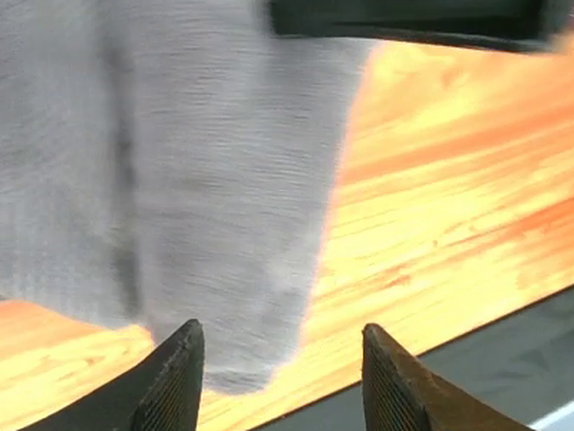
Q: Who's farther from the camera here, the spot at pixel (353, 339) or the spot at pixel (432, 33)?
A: the spot at pixel (353, 339)
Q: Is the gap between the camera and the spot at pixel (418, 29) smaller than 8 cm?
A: no
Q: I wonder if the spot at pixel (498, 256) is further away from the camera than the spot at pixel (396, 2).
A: yes
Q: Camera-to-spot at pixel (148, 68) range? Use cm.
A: 16.7 cm
